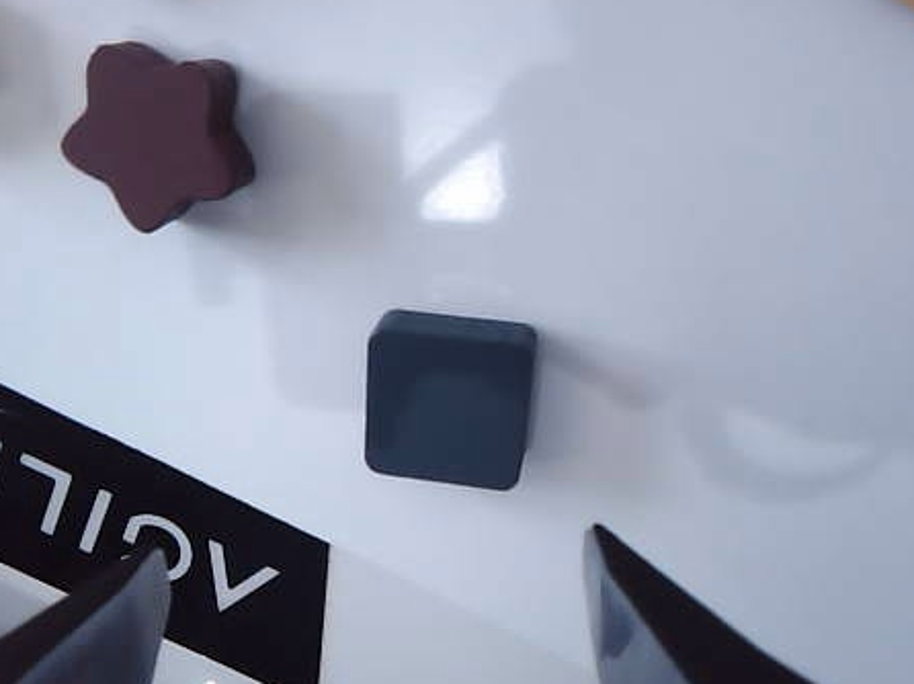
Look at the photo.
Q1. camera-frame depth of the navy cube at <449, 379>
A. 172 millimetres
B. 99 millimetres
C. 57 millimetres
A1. A

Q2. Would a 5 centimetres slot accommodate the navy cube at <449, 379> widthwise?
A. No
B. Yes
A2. B

